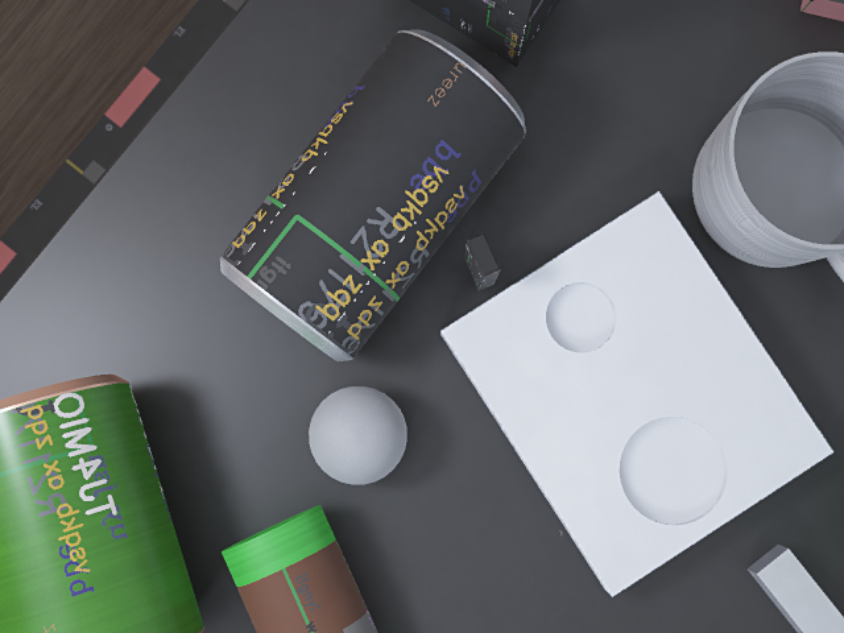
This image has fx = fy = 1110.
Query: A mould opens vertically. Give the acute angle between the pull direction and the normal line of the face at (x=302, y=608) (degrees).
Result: 6°
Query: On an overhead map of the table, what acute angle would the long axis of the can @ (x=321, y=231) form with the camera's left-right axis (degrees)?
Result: 52°
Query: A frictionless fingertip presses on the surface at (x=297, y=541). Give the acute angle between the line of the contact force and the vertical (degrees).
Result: 29°
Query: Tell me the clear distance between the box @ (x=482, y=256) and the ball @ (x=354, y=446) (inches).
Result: 2.3 in
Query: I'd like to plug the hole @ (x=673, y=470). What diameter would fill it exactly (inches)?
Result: 1.7 in
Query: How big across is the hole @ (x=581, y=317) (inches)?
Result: 1.1 in
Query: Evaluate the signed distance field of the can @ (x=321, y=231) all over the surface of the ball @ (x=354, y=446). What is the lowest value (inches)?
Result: 0.4 in
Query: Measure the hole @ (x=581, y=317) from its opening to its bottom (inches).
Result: 0.2 in
